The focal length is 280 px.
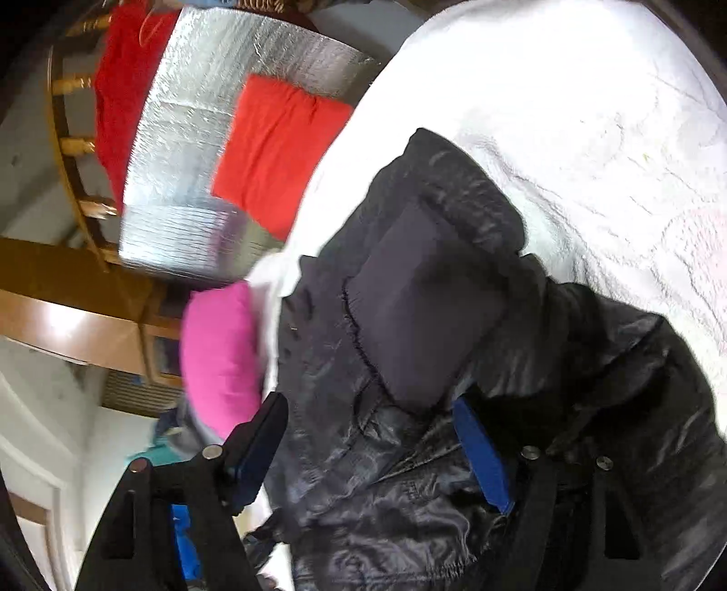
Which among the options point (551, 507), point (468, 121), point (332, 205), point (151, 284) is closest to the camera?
point (551, 507)

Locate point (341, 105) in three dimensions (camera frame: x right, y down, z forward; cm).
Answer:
(-6.3, -50.5, 52.4)

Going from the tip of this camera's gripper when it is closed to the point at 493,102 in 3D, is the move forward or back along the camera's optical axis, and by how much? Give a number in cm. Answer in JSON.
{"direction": "forward", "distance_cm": 2.3}

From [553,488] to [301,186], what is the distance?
2.215 feet

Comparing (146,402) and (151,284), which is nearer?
(151,284)

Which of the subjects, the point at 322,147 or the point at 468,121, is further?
the point at 322,147

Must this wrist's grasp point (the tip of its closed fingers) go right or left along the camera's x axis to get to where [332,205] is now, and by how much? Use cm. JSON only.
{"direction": "left", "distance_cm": 5.2}

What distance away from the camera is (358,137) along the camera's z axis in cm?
36.9

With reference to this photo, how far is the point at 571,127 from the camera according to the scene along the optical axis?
0.100 m

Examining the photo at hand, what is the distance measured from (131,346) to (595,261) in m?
1.271

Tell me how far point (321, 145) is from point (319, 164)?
3.40 inches

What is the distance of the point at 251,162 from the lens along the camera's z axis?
62.6cm

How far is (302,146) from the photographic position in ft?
1.824

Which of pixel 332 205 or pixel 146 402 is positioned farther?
pixel 146 402

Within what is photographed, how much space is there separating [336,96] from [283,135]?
0.237 m

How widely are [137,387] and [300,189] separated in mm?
4357

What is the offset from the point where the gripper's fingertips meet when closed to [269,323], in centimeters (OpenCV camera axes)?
(-20.2, -2.4, 42.3)

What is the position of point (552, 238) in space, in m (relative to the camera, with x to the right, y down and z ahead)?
(0.097, -0.041, 0.119)

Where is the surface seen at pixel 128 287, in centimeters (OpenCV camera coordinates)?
(-95.8, -12.0, 81.1)

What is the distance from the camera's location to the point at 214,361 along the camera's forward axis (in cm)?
51.6

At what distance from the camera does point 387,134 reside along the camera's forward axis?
0.287 metres

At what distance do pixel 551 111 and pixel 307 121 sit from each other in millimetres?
596

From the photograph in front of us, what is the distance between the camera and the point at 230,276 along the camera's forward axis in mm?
1025

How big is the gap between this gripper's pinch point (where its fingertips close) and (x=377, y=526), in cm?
10.8

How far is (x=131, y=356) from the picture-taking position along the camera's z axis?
2.774 feet

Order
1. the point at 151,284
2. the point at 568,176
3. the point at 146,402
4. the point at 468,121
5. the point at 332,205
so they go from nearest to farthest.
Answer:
the point at 568,176 < the point at 468,121 < the point at 332,205 < the point at 151,284 < the point at 146,402

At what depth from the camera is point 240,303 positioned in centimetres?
49.0
